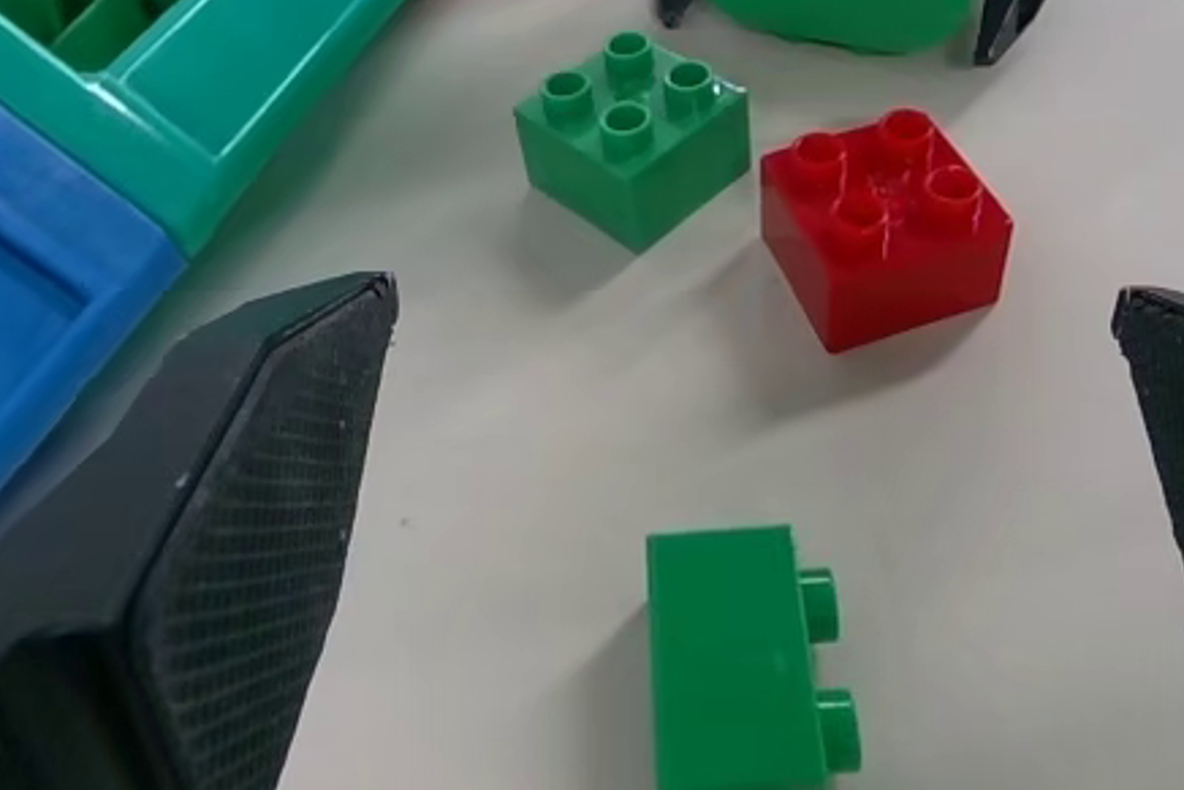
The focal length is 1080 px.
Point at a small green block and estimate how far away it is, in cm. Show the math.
Position in the image: (740, 709)
Edges: (651, 685), (813, 673)
Size in pixels = √((813 - 651)² + (685 - 673)²) = 162 px
Real size ≈ 2.0 cm
Distance = focal length · real size / size in pixels = 1080 · 2.0 / 162 = 13.3 cm
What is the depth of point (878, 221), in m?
0.175
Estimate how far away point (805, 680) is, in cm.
12.7
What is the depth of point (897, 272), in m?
0.173
